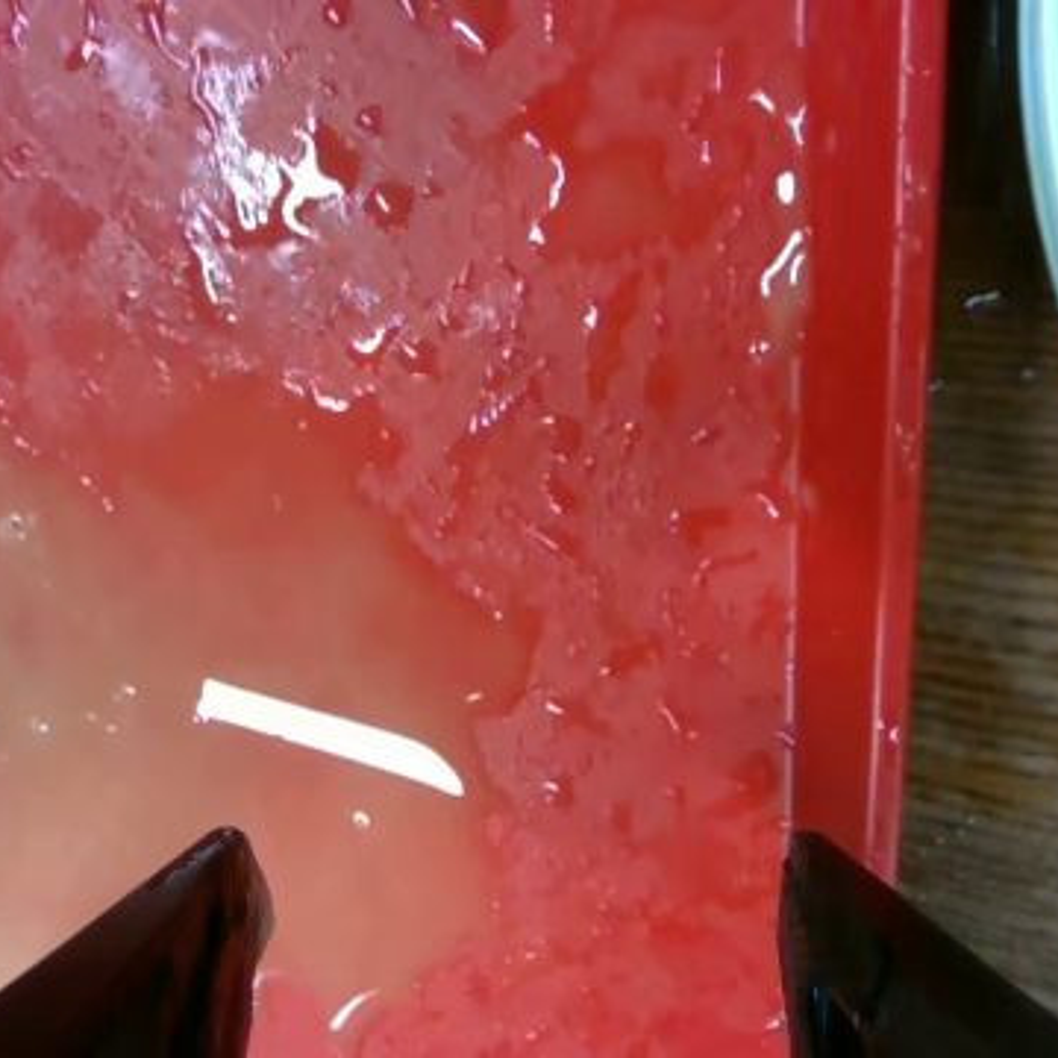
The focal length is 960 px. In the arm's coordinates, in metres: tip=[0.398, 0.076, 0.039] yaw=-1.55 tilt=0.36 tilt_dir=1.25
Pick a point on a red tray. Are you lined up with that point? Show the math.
Red tray: pixel (874, 42)
Where the gripper would land: (627, 676)
Error right in the image ≈ 0.024 m
Error up in the image ≈ 0.082 m
Image right, in the arm's axes = (cos(yaw), sin(yaw)) = (cos(-1.55), sin(-1.55)) = (0.021, -1.000)
Image up, in the arm's axes = (-sin(yaw), cos(yaw)) = (1.000, 0.021)
Move = error right × image right + error up × image up = 0.024 × (0.021, -1.000) + 0.082 × (1.000, 0.021) = (0.083, -0.022) m
Target = tip + move = (0.398, 0.076) + (0.083, -0.022) = (0.481, 0.054) m
Distance to move = √(0.083² + (-0.022)²) = 0.086 m
Lined up (within 0.02 m)? 0.086 ≥ 0.02, so no
